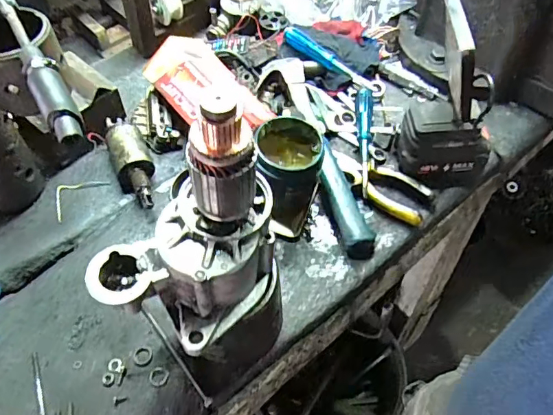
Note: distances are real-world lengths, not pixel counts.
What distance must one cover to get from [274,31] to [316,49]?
110 millimetres

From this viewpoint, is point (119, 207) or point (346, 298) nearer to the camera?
point (346, 298)

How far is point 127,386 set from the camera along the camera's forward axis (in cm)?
53.1

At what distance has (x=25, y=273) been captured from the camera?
2.015 ft

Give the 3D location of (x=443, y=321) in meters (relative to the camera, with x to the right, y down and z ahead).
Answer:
(0.483, 0.331, 1.397)

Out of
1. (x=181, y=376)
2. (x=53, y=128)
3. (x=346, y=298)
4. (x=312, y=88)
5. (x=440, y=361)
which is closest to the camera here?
(x=53, y=128)

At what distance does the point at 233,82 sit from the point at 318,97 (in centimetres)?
13.8

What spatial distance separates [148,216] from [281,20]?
1.349ft

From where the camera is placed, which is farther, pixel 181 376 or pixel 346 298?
pixel 346 298

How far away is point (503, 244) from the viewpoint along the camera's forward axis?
138.9cm

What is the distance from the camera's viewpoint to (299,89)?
0.74m

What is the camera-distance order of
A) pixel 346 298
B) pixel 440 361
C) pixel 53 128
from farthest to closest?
pixel 440 361 → pixel 346 298 → pixel 53 128

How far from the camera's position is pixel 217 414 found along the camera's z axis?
0.53 m

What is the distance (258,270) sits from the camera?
47.0cm

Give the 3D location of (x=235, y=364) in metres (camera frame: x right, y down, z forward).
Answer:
(-0.045, 0.173, 0.531)

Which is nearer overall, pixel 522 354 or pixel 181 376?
pixel 522 354

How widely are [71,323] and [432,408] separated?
0.44 meters

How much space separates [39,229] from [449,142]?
1.802 feet

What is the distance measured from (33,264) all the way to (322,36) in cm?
55.1

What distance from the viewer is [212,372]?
526mm

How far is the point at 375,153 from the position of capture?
698 mm

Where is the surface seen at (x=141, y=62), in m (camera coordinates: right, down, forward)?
(-0.227, -0.244, 0.807)

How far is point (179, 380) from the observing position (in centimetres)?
53.3
